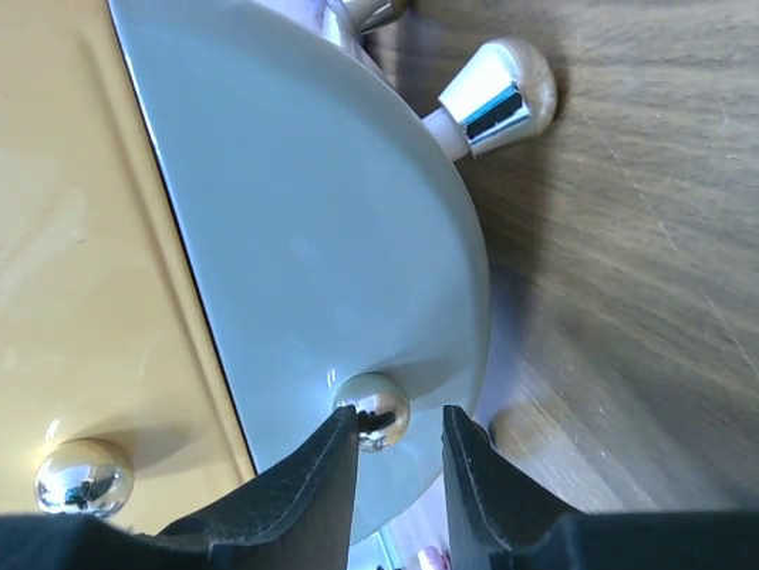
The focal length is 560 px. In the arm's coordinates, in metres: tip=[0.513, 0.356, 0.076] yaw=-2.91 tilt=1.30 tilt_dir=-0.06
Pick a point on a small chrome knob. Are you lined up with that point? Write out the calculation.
Small chrome knob: pixel (84, 476)
Spot straight below the gripper: (399, 417)
Gap right in the picture: about -0.006 m
Gap up in the picture: about -0.004 m
Picture right, in the arm's axes = (cos(yaw), sin(yaw)) = (cos(-2.91), sin(-2.91)) = (-0.973, -0.230)
Picture up, in the arm's axes = (-sin(yaw), cos(yaw)) = (0.230, -0.973)
Move = gap right * picture right + gap up * picture up = -0.006 * (-0.973, -0.230) + (-0.004) * (0.230, -0.973) = (0.005, 0.005) m
Goal = tip + move = (0.513, 0.356) + (0.005, 0.005) = (0.518, 0.361) m
Distance to move = sqrt(0.005^2 + 0.005^2) = 0.007 m
Lined up (within 0.02 m)? 0.007 < 0.02, so yes
